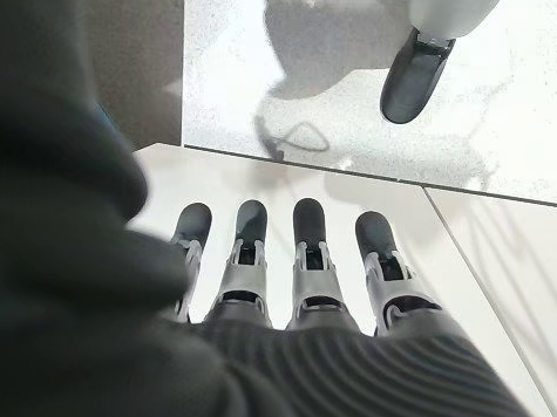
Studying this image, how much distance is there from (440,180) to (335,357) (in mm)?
528

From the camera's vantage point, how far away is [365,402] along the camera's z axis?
0.199 feet

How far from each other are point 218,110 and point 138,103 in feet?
0.49

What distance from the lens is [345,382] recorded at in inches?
2.49

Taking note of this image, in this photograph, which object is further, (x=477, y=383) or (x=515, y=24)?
(x=515, y=24)

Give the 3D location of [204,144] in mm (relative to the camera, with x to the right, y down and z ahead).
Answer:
(-128, -110, 595)

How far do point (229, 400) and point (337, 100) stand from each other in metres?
0.52

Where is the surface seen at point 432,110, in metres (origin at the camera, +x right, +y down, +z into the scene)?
(0.215, -0.138, 0.514)

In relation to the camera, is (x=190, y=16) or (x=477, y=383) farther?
(x=190, y=16)

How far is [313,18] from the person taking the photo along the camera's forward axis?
0.51m

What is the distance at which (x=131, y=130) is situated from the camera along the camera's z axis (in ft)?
2.03

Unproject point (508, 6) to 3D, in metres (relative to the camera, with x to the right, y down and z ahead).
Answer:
(0.287, -0.254, 0.465)

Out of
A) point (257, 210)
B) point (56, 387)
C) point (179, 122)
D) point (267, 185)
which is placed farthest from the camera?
point (179, 122)

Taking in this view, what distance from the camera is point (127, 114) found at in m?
0.61

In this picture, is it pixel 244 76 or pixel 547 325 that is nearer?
pixel 547 325

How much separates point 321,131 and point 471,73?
20.9cm

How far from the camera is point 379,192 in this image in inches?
17.92

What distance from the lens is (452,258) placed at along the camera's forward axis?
31.7cm

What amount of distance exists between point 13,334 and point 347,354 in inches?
2.23

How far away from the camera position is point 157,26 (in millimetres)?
552

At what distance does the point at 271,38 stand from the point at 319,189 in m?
0.25

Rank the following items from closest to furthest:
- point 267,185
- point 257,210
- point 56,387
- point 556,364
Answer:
point 56,387 → point 257,210 → point 556,364 → point 267,185

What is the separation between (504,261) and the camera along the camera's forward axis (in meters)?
0.32
